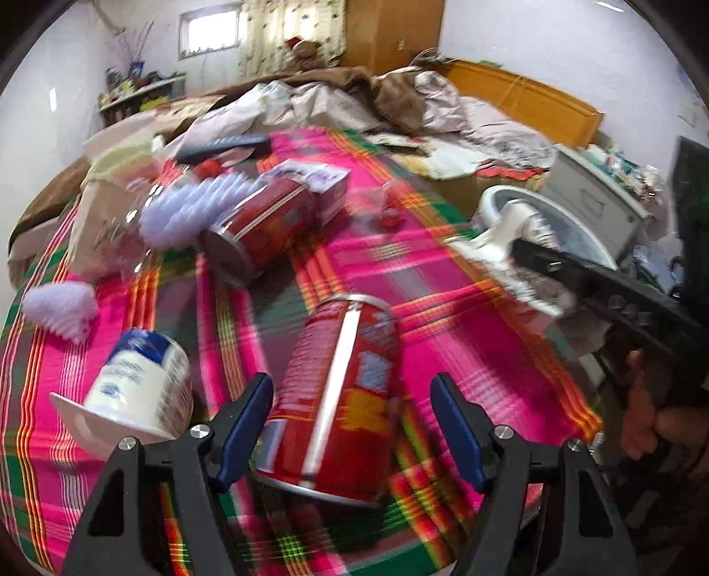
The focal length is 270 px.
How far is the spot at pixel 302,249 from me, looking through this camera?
About 0.211 metres.
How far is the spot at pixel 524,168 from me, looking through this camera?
About 0.762 metres.
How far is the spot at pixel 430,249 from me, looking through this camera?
About 0.227 metres.
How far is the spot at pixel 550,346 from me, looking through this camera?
About 0.171 metres.
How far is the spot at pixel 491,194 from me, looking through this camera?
About 0.310 metres.
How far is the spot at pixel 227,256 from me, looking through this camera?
About 0.160 metres.
